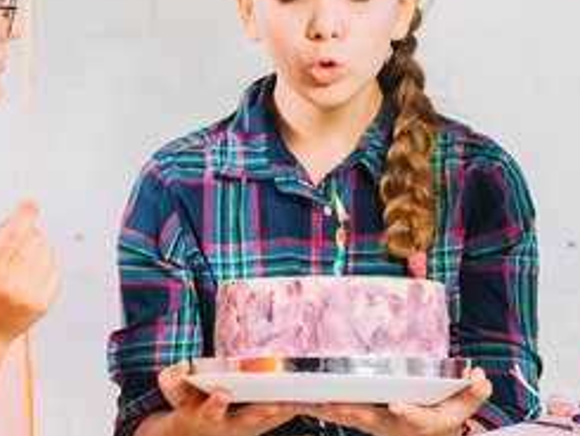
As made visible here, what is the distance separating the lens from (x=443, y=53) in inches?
131

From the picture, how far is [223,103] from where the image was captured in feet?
11.0

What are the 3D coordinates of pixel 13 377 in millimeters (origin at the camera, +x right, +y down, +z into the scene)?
(-321, 185, 2319)

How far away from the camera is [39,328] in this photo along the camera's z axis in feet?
11.2

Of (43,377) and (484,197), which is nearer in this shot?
(484,197)

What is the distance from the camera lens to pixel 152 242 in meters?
2.10

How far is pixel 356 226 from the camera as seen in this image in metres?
2.10

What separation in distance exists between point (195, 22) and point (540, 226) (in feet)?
2.24

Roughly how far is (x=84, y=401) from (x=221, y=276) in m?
1.37

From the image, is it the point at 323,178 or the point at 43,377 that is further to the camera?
the point at 43,377

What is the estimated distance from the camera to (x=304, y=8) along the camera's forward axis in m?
2.09

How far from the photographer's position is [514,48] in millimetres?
3337

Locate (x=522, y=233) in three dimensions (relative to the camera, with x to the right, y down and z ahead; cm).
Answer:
(25, 2, 210)

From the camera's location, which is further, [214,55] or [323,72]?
[214,55]

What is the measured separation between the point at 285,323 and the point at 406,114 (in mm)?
327

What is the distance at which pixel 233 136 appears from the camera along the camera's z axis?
212 centimetres

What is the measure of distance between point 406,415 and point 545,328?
1545 millimetres

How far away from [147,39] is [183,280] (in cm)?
130

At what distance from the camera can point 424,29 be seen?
10.9ft

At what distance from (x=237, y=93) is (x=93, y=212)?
0.32 metres

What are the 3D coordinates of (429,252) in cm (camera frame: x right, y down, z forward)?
(15, 4, 209)
